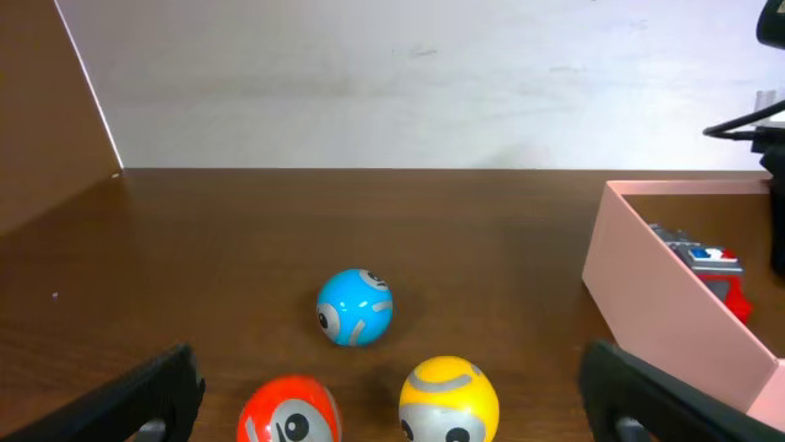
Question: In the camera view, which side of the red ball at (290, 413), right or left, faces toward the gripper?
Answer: right

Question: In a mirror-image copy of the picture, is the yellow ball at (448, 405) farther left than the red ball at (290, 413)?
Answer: yes

